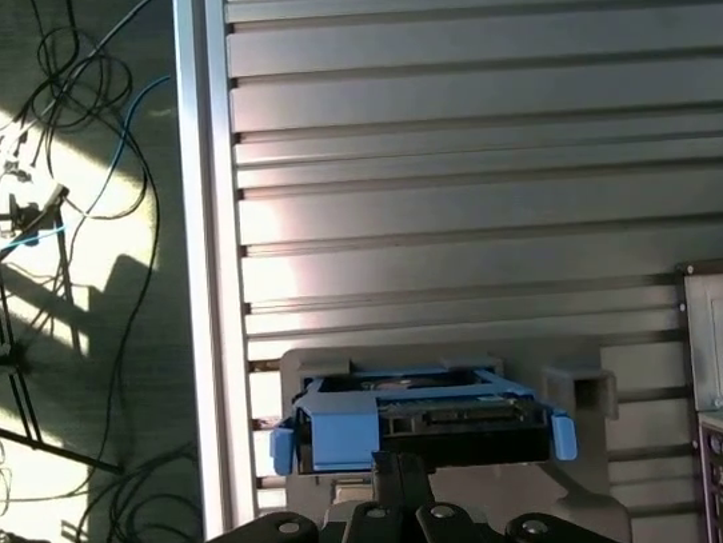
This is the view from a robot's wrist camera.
Prompt: How much is the distance from the spot at 24,235 to the spot at 102,443?
Options: 219cm | 104cm | 50cm
Response: 50cm

Prompt: Distance of the spot at 102,443 from the lens?
Options: 54cm | 257cm | 118cm | 562cm
Response: 118cm

Prompt: Please tell me the depth of the spot at 270,322 as seen from the camera.
Options: 163cm | 344cm | 36cm | 77cm
Response: 36cm

Prompt: Need depth of the spot at 2,470 from the camera.
Options: 243cm | 506cm | 117cm | 56cm
Response: 117cm

